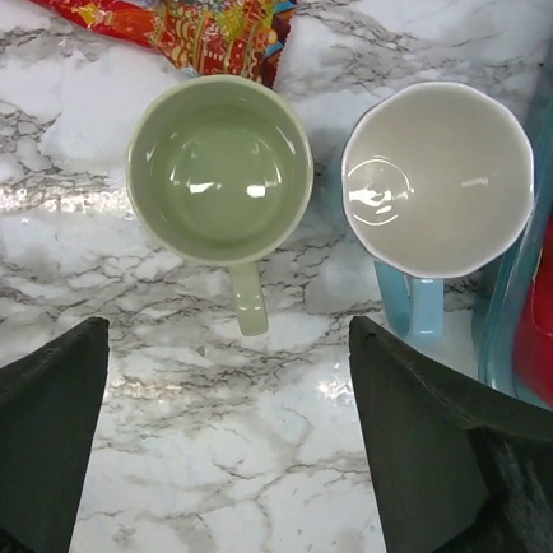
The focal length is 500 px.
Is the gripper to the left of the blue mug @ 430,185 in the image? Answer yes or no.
yes
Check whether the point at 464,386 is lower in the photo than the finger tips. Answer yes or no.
Yes.
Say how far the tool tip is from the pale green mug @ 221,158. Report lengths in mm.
The pale green mug @ 221,158 is 185 mm away.
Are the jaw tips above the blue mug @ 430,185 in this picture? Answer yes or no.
No.
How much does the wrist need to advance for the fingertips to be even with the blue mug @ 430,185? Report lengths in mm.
123 mm forward.
